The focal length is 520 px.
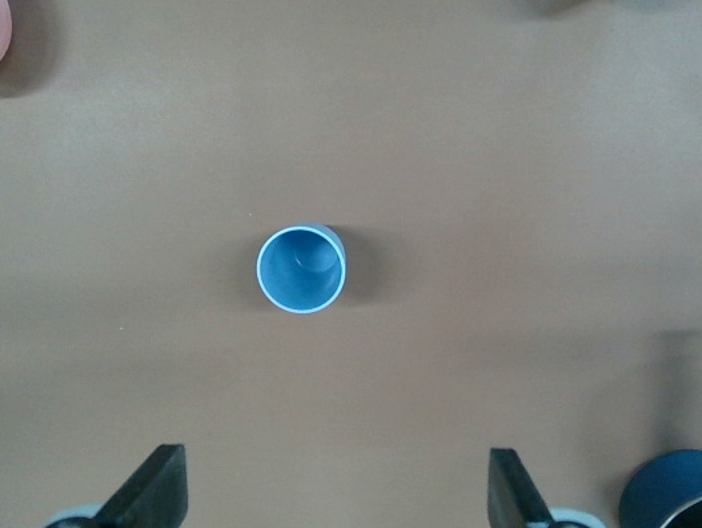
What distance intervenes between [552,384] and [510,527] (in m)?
0.499

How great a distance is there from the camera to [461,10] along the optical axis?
50.3cm

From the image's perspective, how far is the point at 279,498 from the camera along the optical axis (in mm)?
628

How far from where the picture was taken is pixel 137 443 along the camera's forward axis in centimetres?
62.5

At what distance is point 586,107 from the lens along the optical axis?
51.2 centimetres

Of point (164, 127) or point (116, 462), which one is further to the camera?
point (116, 462)

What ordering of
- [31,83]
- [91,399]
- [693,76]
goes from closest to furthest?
[693,76] < [31,83] < [91,399]

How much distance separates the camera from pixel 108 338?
23.60 inches

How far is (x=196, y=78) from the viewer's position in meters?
0.534

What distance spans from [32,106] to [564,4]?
0.550 m

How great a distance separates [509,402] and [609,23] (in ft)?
1.352

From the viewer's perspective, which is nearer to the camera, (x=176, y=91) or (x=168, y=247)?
(x=176, y=91)

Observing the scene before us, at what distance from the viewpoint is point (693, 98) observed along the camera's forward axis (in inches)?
19.81

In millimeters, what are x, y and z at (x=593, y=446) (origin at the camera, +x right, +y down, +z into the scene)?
(286, 215, 587)

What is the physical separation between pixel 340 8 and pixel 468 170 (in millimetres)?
204

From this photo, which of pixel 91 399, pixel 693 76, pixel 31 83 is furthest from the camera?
pixel 91 399

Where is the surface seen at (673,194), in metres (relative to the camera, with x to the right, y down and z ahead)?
(0.339, -0.074, 0.523)

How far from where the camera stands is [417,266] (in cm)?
55.8

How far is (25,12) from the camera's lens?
53.3 centimetres

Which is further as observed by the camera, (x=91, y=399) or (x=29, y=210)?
(x=91, y=399)

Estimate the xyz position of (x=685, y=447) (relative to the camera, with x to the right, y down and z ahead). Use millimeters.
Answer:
(394, 216, 580)

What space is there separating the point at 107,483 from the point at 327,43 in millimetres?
575

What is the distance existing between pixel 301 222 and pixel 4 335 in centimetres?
37.2
